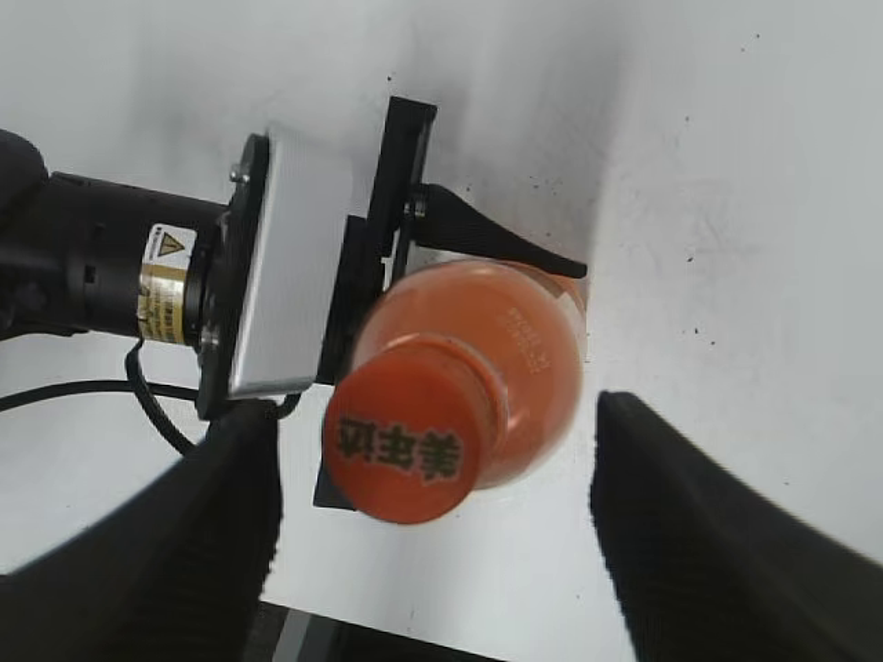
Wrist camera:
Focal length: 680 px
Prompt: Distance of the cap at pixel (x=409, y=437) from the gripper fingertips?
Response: Estimated at 1.2cm.

